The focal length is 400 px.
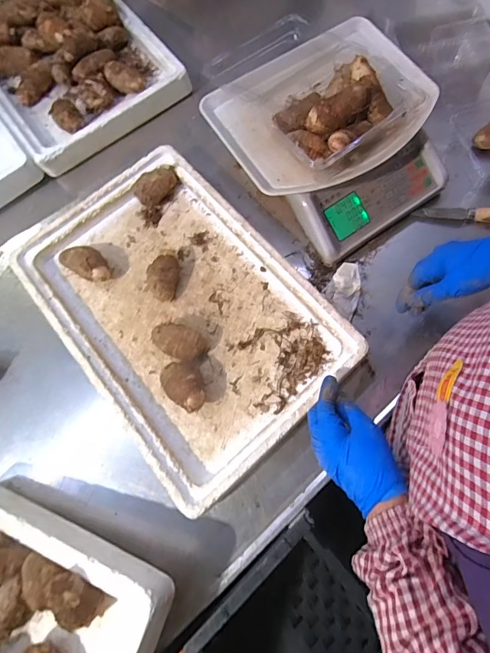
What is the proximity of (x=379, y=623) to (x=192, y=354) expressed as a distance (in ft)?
1.15

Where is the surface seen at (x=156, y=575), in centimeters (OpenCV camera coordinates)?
(-8.8, 26.8, 50.3)

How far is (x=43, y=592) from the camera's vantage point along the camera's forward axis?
50.7 cm

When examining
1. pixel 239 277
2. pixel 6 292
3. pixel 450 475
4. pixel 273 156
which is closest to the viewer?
pixel 450 475

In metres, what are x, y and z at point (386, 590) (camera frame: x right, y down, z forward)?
(0.124, 0.218, 0.351)

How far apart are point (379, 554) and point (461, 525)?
15.0cm

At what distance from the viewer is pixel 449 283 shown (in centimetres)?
40.3

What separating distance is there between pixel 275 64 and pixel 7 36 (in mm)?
550

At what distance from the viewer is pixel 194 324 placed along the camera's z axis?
0.60 meters

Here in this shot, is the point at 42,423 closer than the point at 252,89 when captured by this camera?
No

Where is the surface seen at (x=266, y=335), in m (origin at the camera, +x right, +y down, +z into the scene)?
(0.037, 0.007, 0.566)

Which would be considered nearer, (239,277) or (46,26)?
(239,277)

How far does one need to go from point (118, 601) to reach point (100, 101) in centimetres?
73.8

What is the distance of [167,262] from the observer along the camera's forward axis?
594 millimetres

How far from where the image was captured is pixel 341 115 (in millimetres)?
457

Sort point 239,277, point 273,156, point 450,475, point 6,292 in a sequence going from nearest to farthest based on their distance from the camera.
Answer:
1. point 450,475
2. point 273,156
3. point 239,277
4. point 6,292

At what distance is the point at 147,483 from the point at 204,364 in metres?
0.17

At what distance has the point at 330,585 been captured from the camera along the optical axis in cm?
68.4

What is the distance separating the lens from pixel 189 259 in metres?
0.63

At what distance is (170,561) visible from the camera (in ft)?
1.94

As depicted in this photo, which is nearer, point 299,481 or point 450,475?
point 450,475

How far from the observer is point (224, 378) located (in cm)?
56.8

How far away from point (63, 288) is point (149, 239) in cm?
14.4
